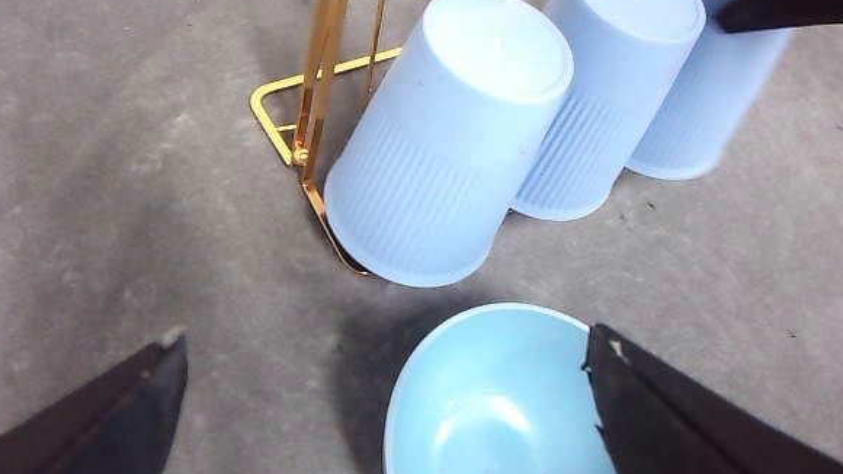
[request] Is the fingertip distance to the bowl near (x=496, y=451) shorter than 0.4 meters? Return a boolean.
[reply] true
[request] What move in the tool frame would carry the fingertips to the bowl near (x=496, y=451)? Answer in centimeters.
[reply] The gripper should go 5 centimeters to the right, 14 centimeters down and 13 centimeters forward.
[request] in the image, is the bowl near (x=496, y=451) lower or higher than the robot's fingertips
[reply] In the image, the bowl near (x=496, y=451) appears lower than the robot's fingertips.
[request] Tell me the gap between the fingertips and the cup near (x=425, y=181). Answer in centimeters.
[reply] The cup near (x=425, y=181) is 13 centimeters away.
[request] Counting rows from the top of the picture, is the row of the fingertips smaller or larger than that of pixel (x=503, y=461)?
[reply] The row number is smaller for the fingertips.
